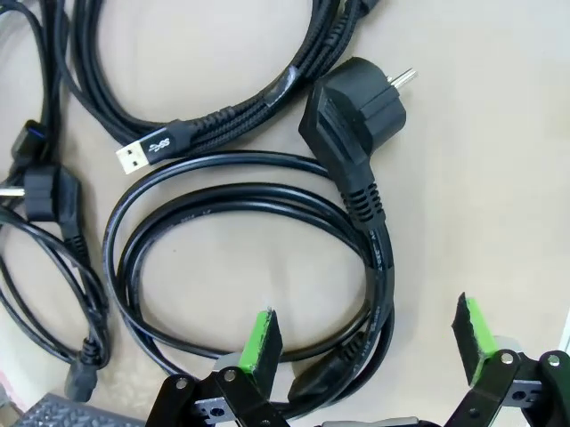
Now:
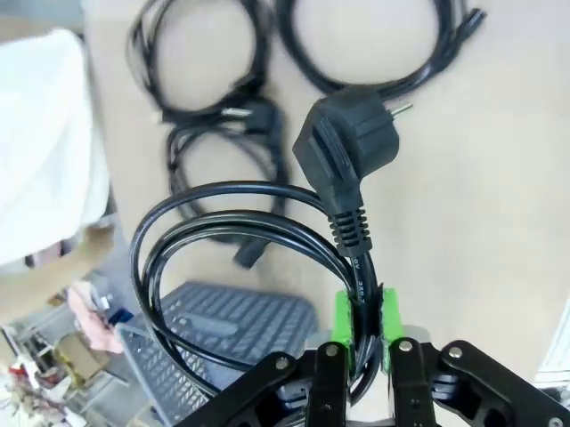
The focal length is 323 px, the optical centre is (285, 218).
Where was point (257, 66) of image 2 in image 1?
[46, 116]
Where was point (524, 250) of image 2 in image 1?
hidden
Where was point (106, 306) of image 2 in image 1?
hidden
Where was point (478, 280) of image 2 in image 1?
[414, 394]
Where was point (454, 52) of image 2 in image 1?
[339, 38]
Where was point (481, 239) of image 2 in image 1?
[413, 345]
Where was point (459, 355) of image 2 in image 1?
on the gripper
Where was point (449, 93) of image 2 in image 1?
hidden
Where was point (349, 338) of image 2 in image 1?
on the gripper
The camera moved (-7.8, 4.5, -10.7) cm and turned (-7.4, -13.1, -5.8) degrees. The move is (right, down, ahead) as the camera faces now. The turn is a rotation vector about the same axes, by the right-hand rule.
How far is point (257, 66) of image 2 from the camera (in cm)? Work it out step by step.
Same point in image 1: (46, 116)
Lens distortion: too large to triangulate
Estimated depth ≈ 27.7 cm
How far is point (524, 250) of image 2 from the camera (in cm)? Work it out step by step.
Same point in image 1: hidden, so can't triangulate
Estimated depth ≈ 25.6 cm
